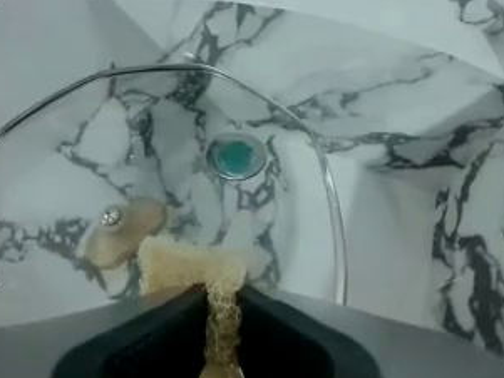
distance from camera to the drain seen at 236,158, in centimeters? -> Around 24 centimeters
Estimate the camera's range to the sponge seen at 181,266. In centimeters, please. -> Around 11 centimeters
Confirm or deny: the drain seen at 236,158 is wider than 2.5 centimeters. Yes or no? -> Yes
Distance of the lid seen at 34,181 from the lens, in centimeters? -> Around 24 centimeters
